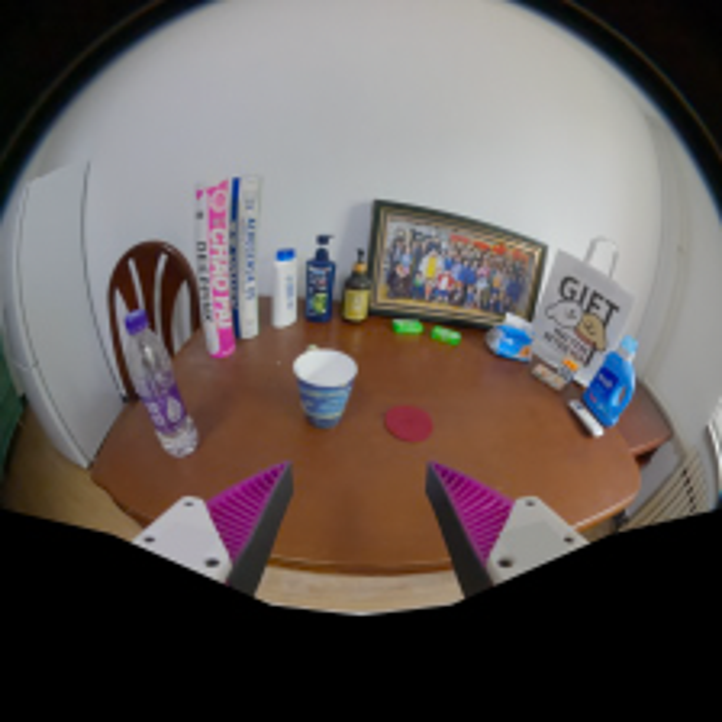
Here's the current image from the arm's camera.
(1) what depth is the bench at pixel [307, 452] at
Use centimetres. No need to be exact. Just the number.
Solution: 30
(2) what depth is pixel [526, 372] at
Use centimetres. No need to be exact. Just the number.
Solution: 49
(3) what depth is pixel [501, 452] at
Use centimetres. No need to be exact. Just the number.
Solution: 32
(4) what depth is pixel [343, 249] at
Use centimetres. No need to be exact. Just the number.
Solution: 65
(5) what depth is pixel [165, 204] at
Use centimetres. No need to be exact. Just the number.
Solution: 53
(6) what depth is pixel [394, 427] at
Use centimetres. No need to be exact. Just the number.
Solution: 34
